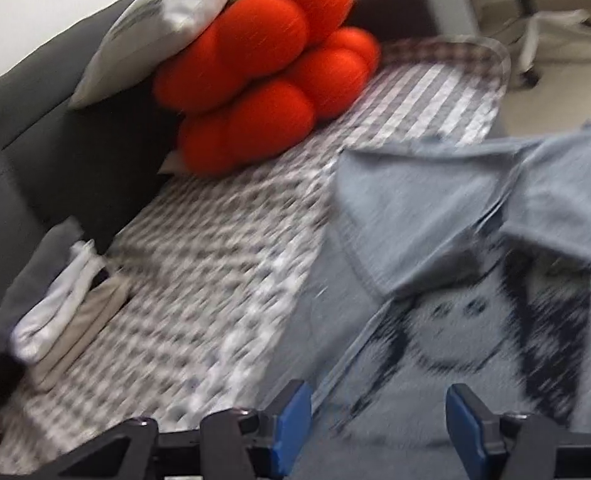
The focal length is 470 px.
Operator: what is distance between pixel (x=451, y=93) and pixel (x=403, y=440)
Give it in centimetres.
Robot: Approx. 57.2 cm.
Operator: From pixel (x=223, y=210), how far is pixel (x=266, y=57) in centimetres?
Robot: Approx. 21.7 cm.
Operator: How far is pixel (x=530, y=180) from where the picture was taken in centimetres?
Robot: Approx. 32.9 cm.
Operator: What's the camera's distance to pixel (x=266, y=57) in centimetres?
Robot: Approx. 61.2 cm.
Operator: What's the camera depth reading for pixel (x=451, y=93) in centimetres?
Robot: Approx. 66.0 cm.
Operator: Pixel (x=403, y=440) is it farther from camera than pixel (x=223, y=210)?
Robot: No.
Operator: Would pixel (x=117, y=79) be farther from the viewpoint than pixel (x=399, y=323)?
Robot: Yes.
